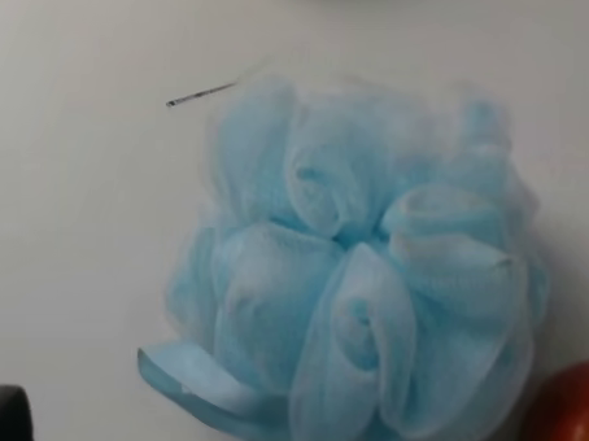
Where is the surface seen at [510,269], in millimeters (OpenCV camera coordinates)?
(67, 15, 245)

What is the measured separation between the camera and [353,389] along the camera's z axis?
0.238 m

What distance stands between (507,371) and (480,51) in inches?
6.86

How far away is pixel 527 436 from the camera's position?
30.4 cm

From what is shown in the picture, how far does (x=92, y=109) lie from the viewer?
361 millimetres

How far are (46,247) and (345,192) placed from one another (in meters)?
0.160

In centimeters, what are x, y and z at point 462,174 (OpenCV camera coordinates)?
(5.7, -1.6, 26.8)

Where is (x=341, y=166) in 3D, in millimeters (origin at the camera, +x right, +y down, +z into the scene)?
(16, -18, 262)

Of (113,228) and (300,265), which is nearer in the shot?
(300,265)

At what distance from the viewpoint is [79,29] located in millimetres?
366

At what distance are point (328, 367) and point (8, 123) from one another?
0.204 metres

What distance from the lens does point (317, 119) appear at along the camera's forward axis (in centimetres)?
27.7

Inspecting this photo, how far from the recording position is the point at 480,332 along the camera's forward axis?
9.60 inches

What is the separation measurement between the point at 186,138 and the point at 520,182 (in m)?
0.156

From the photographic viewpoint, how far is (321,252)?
0.250m

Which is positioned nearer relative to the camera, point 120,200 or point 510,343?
point 510,343

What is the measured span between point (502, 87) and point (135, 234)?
18.4 cm

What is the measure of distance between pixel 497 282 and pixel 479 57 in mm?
164

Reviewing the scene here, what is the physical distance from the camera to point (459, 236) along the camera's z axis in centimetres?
24.6

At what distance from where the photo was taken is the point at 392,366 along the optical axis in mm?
239

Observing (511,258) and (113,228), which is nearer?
(511,258)
